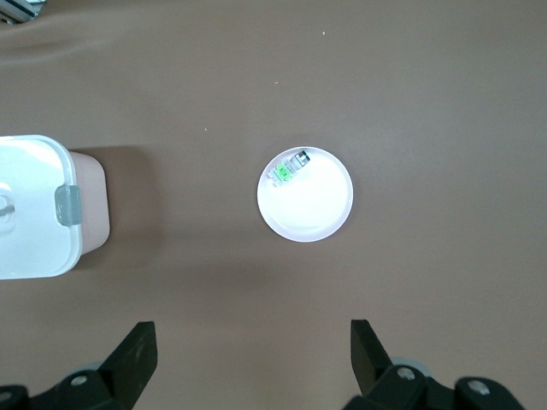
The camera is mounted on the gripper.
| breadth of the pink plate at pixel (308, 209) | 18.6 centimetres |
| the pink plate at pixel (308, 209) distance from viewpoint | 65.8 centimetres |
